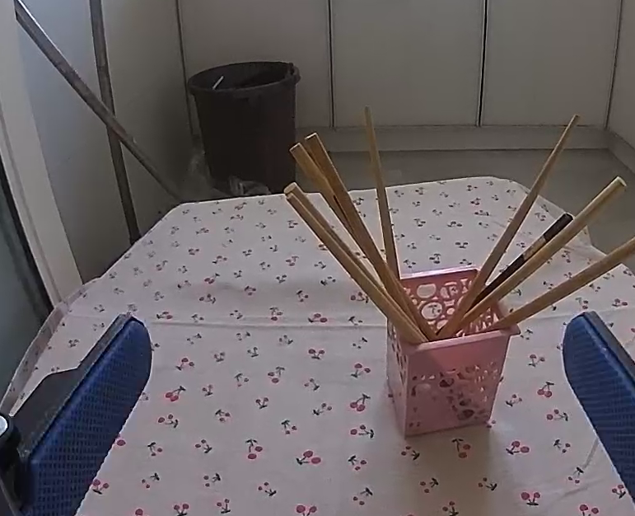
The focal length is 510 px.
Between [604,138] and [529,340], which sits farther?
[604,138]

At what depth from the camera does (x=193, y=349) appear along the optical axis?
454 millimetres

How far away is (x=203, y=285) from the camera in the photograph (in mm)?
527

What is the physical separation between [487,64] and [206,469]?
3.972ft

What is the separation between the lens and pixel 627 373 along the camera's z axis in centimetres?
8.3

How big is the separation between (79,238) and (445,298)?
64.5 centimetres

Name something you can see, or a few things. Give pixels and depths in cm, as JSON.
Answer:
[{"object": "dark waste bin", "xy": [246, 124], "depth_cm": 105.6}, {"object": "pink perforated holder", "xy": [448, 358], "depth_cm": 31.4}, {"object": "desk", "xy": [279, 507], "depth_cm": 32.1}]

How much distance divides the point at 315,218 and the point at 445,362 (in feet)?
0.440

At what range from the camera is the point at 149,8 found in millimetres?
1011

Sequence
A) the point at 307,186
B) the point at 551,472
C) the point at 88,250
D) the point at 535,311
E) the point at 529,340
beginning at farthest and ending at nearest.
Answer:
the point at 307,186, the point at 88,250, the point at 529,340, the point at 551,472, the point at 535,311

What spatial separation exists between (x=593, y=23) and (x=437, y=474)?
1282mm

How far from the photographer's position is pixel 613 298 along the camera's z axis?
45.9 cm

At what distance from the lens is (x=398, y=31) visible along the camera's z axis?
3.877 ft

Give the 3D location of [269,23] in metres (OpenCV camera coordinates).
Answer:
(-0.129, -0.586, 1.186)

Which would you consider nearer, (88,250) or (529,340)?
(529,340)

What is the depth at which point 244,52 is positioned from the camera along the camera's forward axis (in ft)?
4.046

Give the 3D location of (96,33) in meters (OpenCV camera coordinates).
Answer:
(-0.332, -0.314, 0.644)

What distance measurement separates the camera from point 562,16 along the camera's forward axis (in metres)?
1.115
